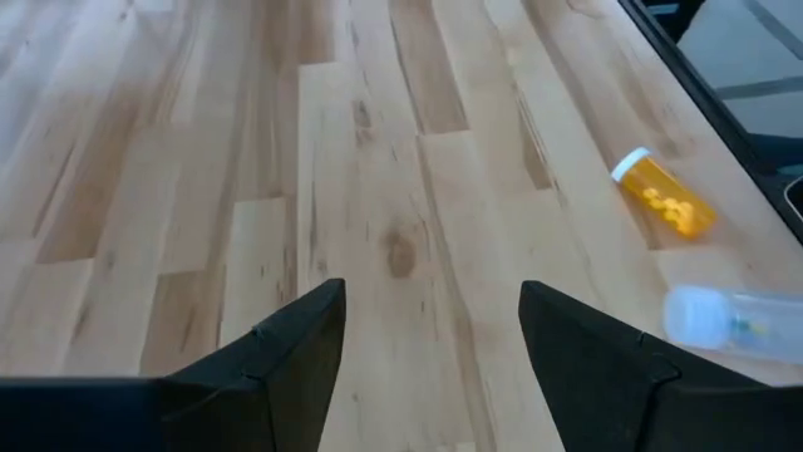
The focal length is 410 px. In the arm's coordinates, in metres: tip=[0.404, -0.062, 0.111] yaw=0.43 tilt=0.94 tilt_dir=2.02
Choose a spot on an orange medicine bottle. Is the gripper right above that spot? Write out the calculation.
Orange medicine bottle: pixel (690, 215)
Going straight down, the gripper lands at: (433, 398)
Error right in the picture ≈ 0.164 m
Error up in the picture ≈ 0.102 m
Picture right, in the arm's axes = (cos(yaw), sin(yaw)) = (cos(0.43), sin(0.43)) = (0.909, 0.417)
Picture up, in the arm's axes = (-sin(yaw), cos(yaw)) = (-0.417, 0.909)
Move = error right × picture right + error up × picture up = 0.164 × (0.909, 0.417) + 0.102 × (-0.417, 0.909) = (0.107, 0.161) m
New position = tip + move = (0.404, -0.062) + (0.107, 0.161) = (0.511, 0.099) m
Distance to move = √(0.107² + 0.161²) = 0.193 m
Lined up (within 0.02 m)? 0.193 ≥ 0.02, so no
